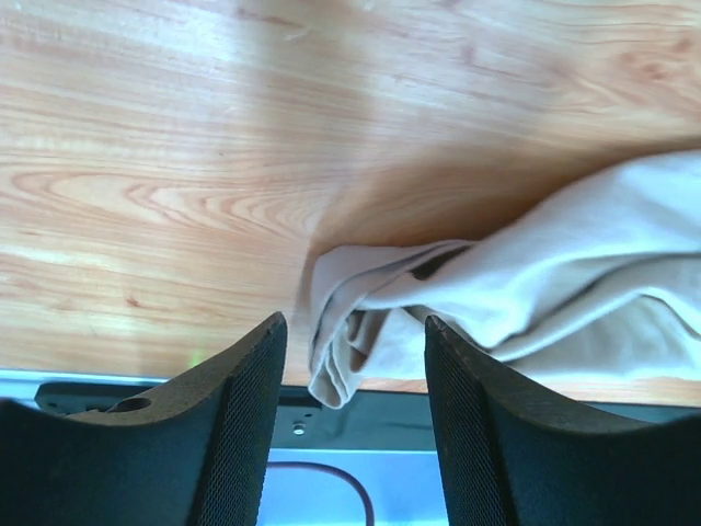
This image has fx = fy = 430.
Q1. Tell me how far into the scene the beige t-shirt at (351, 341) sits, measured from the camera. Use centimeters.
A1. Around 22.8 centimeters.

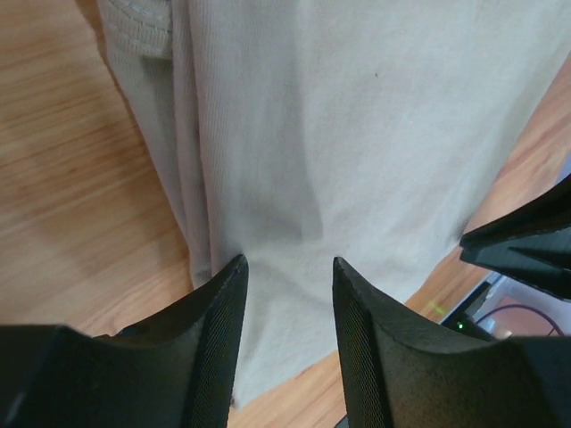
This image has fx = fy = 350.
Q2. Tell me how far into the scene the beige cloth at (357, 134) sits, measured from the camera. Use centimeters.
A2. Around 15.2 centimeters.

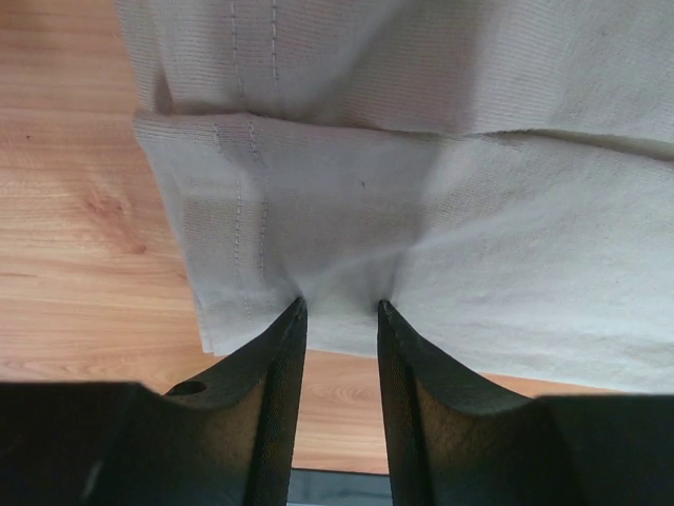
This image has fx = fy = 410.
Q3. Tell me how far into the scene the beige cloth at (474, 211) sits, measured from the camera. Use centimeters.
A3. Around 10.6 centimeters.

